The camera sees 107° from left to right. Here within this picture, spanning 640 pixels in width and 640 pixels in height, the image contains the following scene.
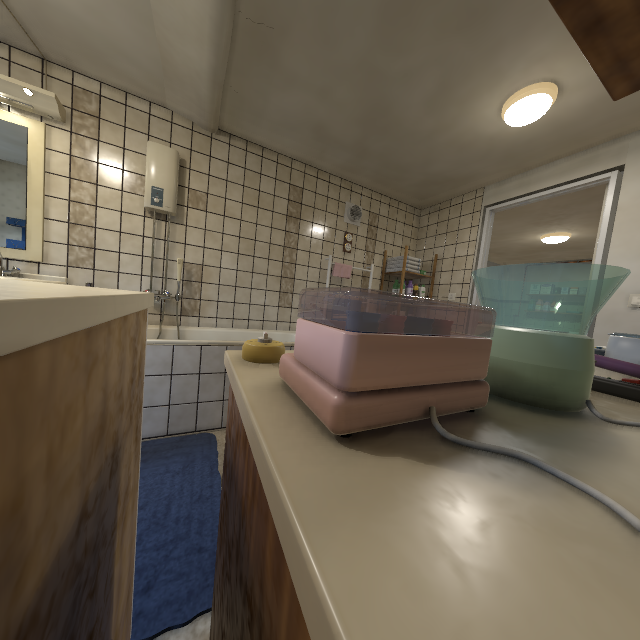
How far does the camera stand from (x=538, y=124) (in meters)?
1.590

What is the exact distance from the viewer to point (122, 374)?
340 mm

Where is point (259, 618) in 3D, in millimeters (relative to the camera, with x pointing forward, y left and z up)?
(189, 49, -241)

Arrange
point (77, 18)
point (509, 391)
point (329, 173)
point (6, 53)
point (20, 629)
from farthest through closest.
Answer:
1. point (329, 173)
2. point (6, 53)
3. point (77, 18)
4. point (509, 391)
5. point (20, 629)

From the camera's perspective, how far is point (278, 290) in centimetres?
234.3

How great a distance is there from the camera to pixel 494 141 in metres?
1.781

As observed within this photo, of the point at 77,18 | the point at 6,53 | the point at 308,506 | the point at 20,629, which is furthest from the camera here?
the point at 6,53

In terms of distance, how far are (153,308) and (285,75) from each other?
1863 millimetres

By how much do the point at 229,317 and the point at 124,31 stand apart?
1.801m

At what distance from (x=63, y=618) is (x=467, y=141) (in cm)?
267.8

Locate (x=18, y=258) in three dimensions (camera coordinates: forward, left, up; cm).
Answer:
(152.5, 196.3, 40.0)

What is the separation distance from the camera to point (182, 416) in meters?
1.434

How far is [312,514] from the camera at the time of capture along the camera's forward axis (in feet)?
0.403

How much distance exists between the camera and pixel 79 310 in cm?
19.8

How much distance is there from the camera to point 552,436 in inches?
9.44

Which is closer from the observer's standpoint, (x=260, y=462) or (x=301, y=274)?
(x=260, y=462)

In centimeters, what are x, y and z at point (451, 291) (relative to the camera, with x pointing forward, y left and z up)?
(263.9, -148.2, 32.1)

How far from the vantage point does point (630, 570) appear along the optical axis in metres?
0.111

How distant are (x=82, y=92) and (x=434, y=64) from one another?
2.257 metres

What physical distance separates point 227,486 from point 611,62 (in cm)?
73.3

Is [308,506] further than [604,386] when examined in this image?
No

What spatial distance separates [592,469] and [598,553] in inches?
4.24

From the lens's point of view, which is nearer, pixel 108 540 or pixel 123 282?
pixel 108 540
